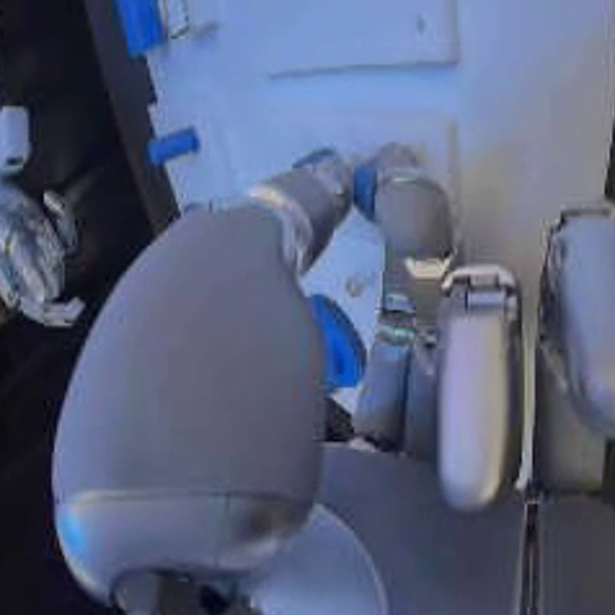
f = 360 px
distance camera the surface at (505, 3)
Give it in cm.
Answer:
approx. 7.5 cm
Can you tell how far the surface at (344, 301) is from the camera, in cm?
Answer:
approx. 19.5 cm
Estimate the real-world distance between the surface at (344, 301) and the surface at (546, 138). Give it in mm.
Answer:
approx. 126 mm
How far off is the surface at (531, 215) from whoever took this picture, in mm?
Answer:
approx. 100 mm
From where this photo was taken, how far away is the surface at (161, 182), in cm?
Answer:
approx. 36.5 cm
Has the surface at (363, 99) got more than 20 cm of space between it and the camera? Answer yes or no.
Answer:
no
